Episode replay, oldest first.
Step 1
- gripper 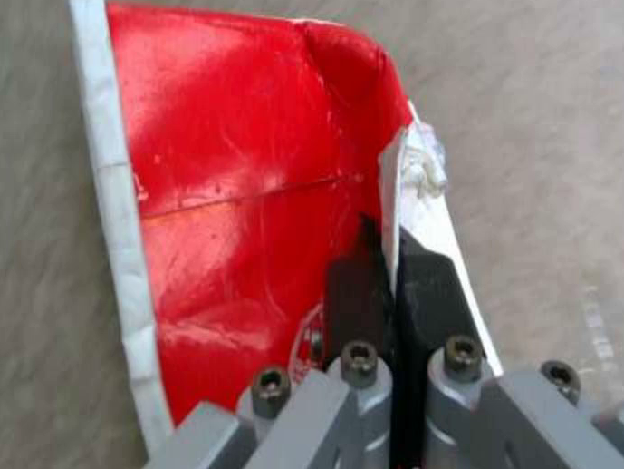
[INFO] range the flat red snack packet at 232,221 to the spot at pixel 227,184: 0.8 cm
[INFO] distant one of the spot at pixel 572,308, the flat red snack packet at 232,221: The spot at pixel 572,308
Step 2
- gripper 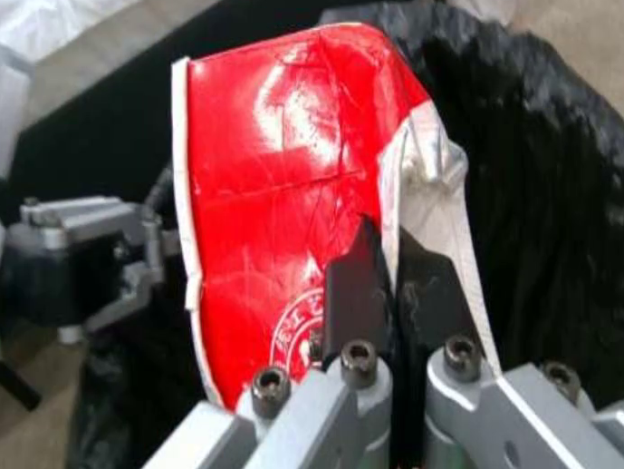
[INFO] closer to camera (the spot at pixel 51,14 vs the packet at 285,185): The packet at 285,185
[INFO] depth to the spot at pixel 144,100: 69.2 cm
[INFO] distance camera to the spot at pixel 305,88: 16.5 cm
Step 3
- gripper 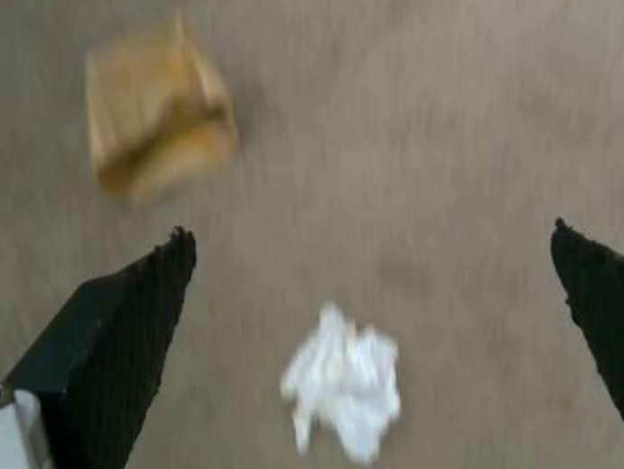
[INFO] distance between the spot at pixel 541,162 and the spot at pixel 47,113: 65.2 cm
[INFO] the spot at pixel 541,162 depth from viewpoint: 51.4 cm
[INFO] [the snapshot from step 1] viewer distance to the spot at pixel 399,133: 13.0 cm
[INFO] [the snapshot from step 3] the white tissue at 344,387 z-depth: 43.8 cm
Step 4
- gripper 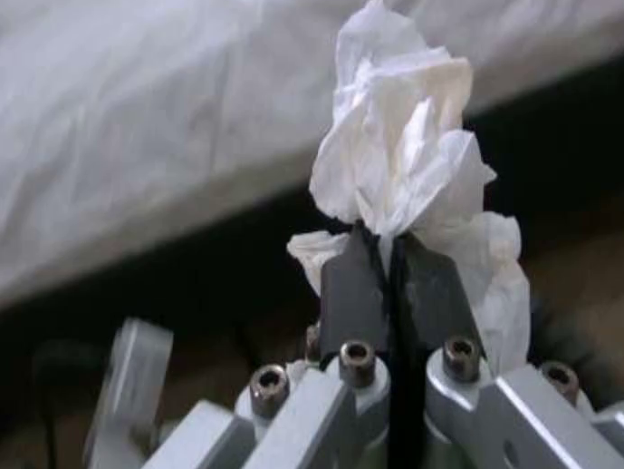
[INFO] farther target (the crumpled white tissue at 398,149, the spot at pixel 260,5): The spot at pixel 260,5
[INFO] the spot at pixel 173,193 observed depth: 61.4 cm
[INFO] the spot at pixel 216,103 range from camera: 55.8 cm
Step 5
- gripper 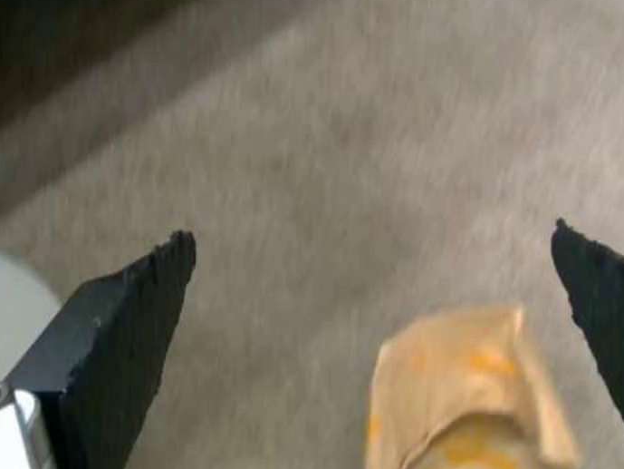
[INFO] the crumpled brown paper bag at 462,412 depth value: 31.5 cm
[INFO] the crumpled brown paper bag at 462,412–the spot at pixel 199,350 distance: 25.8 cm
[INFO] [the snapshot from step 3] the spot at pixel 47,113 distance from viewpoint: 62.6 cm
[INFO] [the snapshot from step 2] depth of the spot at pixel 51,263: 21.3 cm
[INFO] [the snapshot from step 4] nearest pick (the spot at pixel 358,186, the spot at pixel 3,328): The spot at pixel 358,186
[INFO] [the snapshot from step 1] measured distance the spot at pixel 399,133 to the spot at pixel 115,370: 9.4 cm
